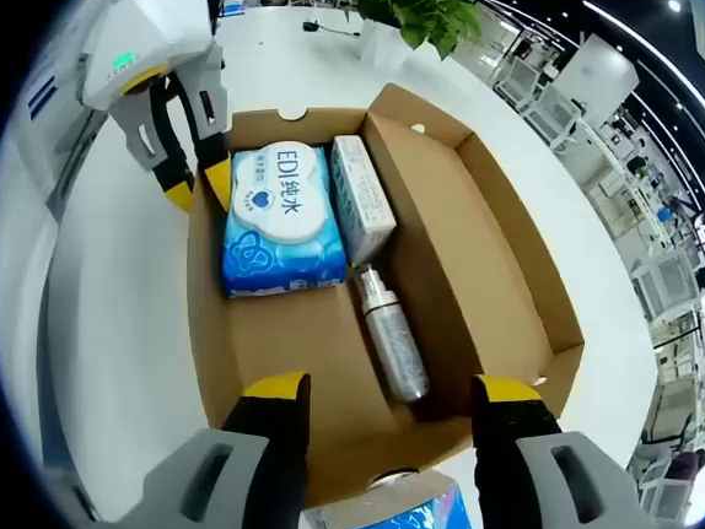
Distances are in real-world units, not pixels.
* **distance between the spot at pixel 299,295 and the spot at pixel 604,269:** 66.2 centimetres
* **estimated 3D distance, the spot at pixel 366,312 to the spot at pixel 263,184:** 13.4 centimetres
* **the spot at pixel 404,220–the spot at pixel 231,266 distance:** 13.4 centimetres
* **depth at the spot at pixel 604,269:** 39.5 centimetres
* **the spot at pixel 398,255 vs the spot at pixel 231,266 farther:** the spot at pixel 398,255
